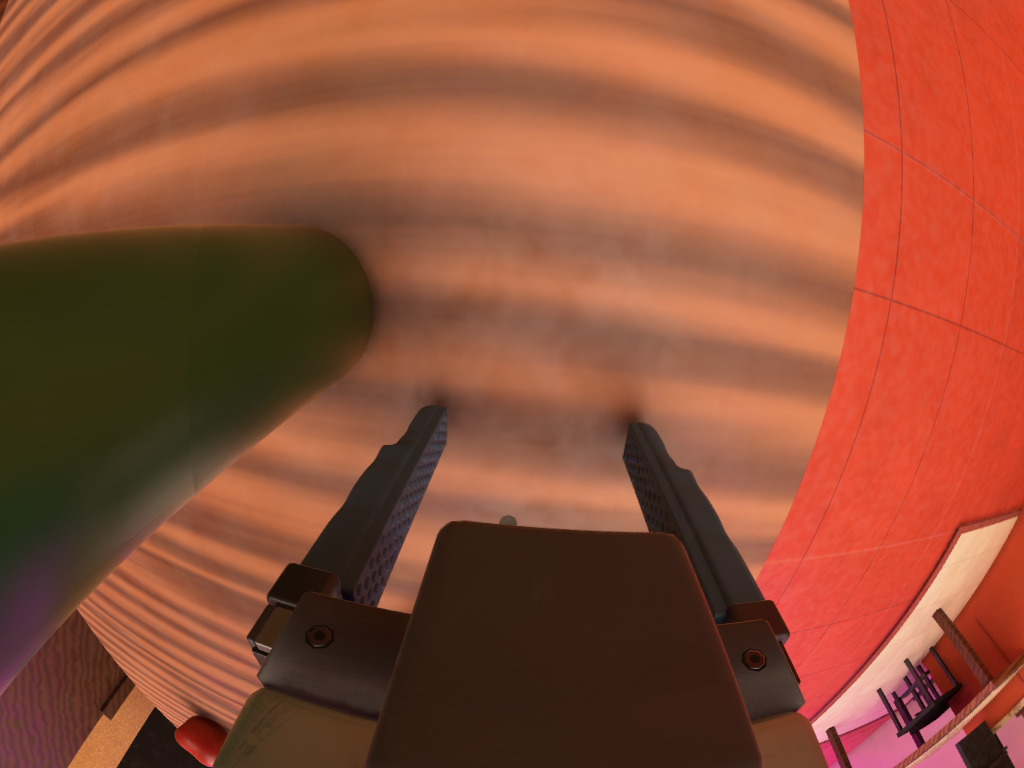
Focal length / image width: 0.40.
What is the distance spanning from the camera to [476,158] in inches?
5.59

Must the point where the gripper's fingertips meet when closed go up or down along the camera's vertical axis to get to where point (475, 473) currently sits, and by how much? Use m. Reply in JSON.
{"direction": "down", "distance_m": 0.021}

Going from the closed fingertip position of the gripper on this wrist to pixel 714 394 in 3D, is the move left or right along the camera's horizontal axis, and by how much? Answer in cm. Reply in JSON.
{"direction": "right", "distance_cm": 7.9}

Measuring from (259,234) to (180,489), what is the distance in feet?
0.25

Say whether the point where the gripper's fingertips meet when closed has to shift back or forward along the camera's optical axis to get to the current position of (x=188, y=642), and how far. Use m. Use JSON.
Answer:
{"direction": "forward", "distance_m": 0.119}

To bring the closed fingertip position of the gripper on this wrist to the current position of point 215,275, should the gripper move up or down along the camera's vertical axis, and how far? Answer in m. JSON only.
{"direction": "up", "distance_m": 0.045}

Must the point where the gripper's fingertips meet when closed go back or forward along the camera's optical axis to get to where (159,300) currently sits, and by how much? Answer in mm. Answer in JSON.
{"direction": "back", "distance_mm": 111}

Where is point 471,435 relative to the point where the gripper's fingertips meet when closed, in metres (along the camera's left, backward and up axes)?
(0.028, -0.012, -0.002)

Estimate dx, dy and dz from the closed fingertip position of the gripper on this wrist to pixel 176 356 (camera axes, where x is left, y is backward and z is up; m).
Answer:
(0.072, 0.108, 0.025)

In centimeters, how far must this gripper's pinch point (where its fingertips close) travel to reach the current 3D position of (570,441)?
1.9

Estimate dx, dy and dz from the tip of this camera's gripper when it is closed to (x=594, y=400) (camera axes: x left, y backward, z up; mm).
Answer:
(-24, -4, 13)

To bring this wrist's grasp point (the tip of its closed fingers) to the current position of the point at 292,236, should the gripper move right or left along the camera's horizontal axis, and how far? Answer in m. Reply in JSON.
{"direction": "left", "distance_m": 0.083}

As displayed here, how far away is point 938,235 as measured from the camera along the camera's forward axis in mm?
735

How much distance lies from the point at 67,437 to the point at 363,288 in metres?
0.12

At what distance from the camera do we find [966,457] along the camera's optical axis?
0.96 meters

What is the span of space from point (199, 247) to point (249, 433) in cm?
4.8

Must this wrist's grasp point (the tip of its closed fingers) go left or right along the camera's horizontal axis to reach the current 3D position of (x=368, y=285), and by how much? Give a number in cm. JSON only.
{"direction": "left", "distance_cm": 6.7}

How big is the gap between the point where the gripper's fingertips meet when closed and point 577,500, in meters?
0.04

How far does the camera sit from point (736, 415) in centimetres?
16.9

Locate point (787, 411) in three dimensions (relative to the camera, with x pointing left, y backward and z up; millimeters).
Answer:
(-132, -167, -13)
